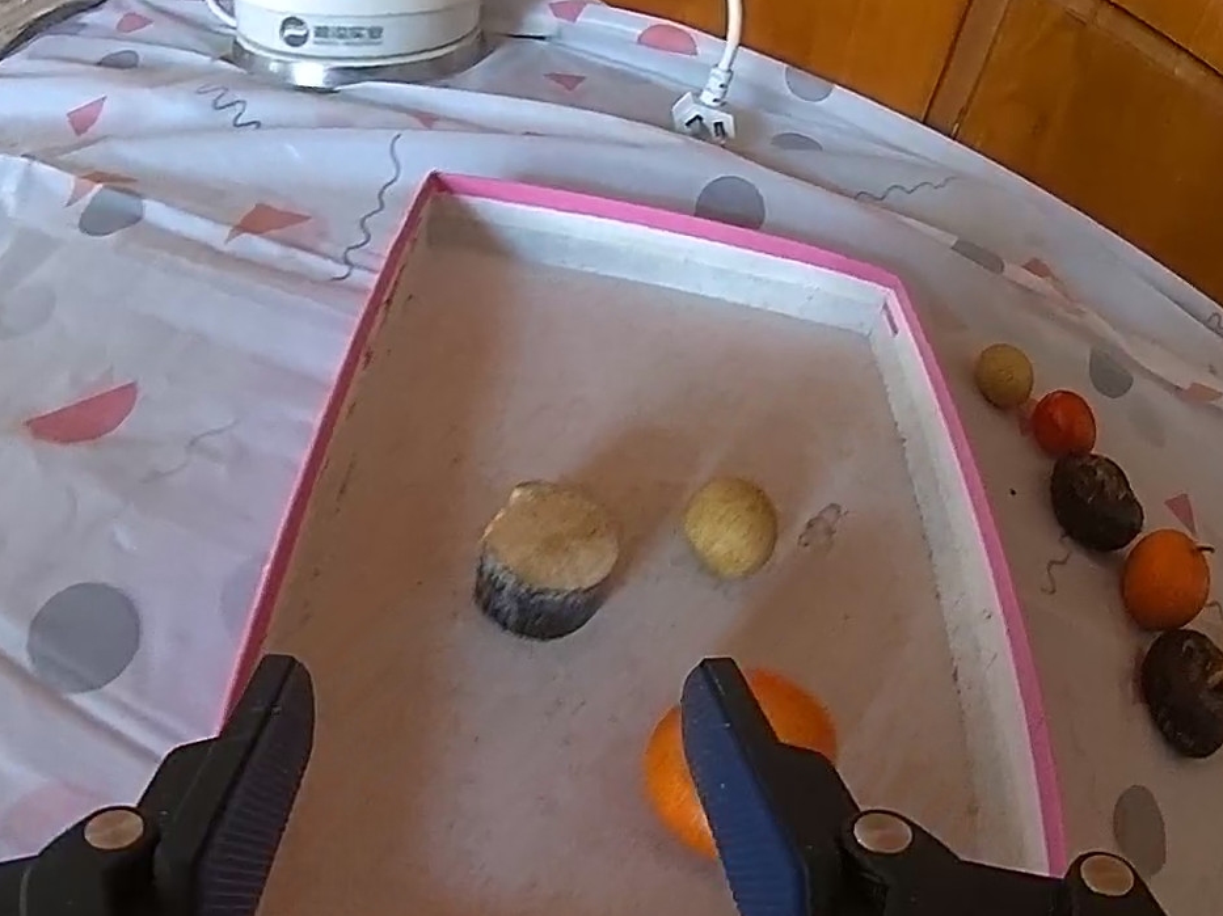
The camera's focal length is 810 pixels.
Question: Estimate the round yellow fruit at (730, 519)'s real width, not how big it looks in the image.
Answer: Best guess: 2.6 cm.

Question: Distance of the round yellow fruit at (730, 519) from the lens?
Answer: The camera is 19.9 cm from the round yellow fruit at (730, 519).

